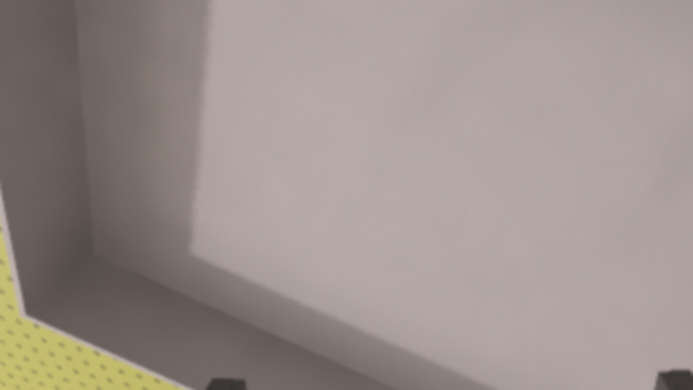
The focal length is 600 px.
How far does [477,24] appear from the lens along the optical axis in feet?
0.47

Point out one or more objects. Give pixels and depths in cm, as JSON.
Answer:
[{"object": "tray", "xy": [540, 188], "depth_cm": 16.0}]

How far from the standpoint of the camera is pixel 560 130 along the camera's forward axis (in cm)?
14.9

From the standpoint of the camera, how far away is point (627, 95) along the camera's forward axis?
138 millimetres

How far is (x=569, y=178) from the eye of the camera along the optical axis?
0.509 ft

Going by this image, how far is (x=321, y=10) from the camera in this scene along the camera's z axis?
0.16 metres

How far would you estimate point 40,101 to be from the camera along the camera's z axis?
189 millimetres

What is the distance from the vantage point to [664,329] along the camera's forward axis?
170 mm
